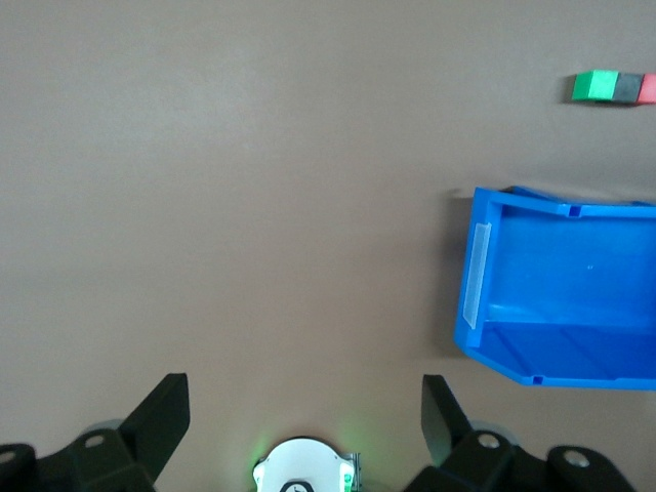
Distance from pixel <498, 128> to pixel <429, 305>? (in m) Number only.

0.287

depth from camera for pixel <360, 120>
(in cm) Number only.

56.6

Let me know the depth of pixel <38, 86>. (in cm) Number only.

56.5

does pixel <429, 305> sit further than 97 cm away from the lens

no

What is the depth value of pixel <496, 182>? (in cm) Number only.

58.6

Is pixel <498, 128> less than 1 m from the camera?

yes

